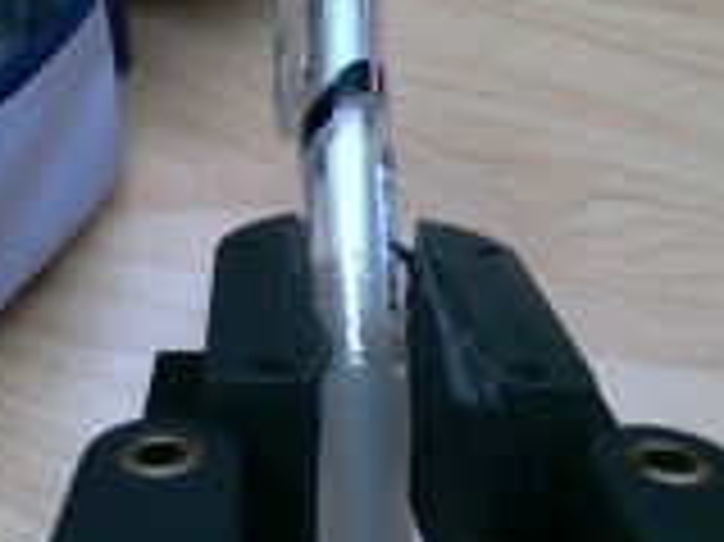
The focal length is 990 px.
<question>What is the depth value of the surface at column 525, row 339?</question>
<answer>3.3 inches</answer>
<question>How far is the surface at column 20, row 352 located from the surface at column 544, row 448?</question>
<answer>4.8 inches</answer>
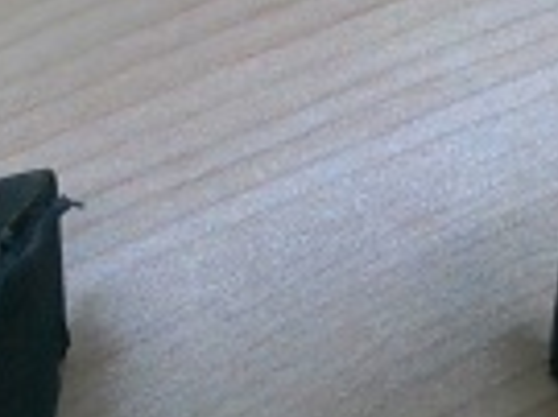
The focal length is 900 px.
<question>What is the depth value of the surface at column 18, row 229?</question>
<answer>3.3 inches</answer>
<question>How far is the surface at column 175, row 26 located from the surface at column 18, row 229?</question>
<answer>2.3 inches</answer>
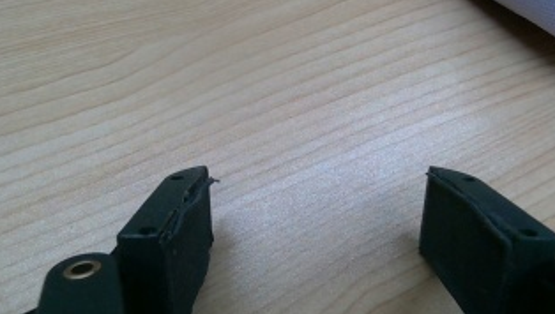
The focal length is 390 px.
<question>What is the depth value of the surface at column 416, row 186?</question>
<answer>4.7 inches</answer>
<question>How far is the surface at column 149, row 13 located from the surface at column 524, row 143?</question>
<answer>5.9 inches</answer>
